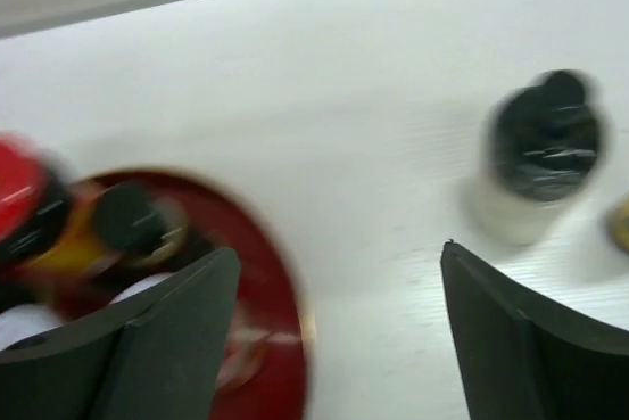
> 62 millimetres wide hole, the black cap located at (127,222) pass or not
(Y/N)
Y
